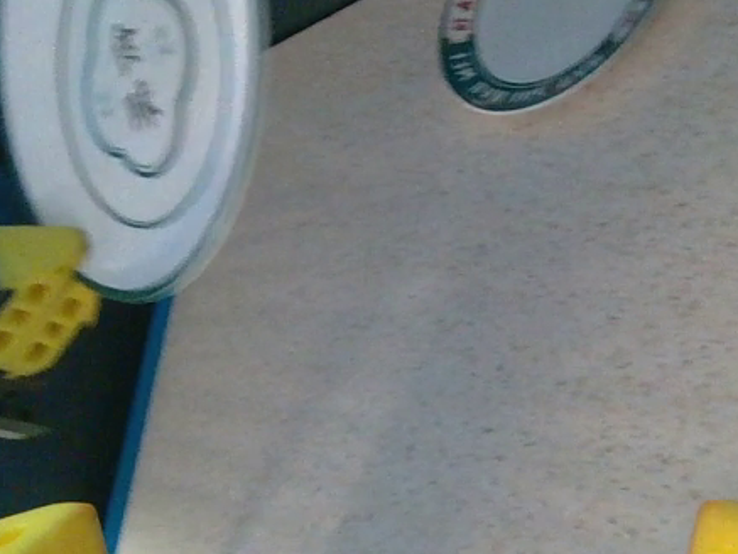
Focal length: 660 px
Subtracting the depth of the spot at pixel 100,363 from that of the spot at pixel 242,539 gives -21.4 cm.
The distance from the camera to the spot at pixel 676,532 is 30.3 cm.
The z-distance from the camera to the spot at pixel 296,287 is 58.0 cm.
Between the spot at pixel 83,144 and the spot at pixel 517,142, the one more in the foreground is the spot at pixel 83,144.
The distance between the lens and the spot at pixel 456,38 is 49.8 cm.
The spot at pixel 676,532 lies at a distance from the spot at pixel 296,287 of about 36.4 cm.
